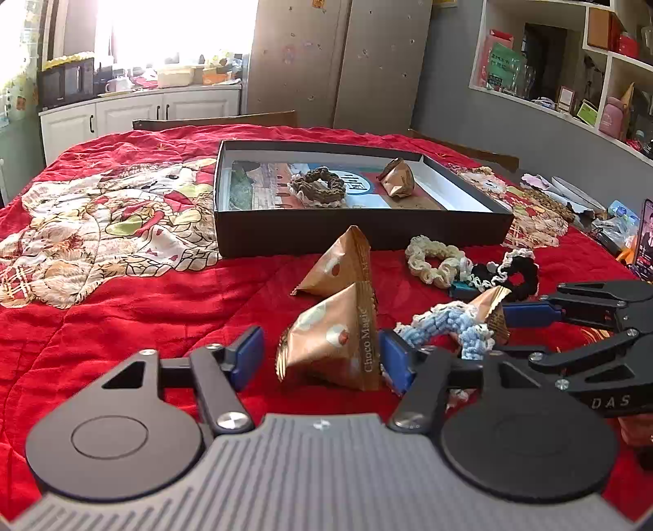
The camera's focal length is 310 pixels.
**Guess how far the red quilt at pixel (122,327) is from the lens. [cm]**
15 cm

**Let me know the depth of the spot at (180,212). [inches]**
11 in

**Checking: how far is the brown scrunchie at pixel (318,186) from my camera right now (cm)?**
33 cm

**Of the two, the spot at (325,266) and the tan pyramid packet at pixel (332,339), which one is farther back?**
The spot at (325,266)

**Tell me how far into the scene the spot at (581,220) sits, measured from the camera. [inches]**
22 in

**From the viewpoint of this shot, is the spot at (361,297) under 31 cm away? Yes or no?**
Yes

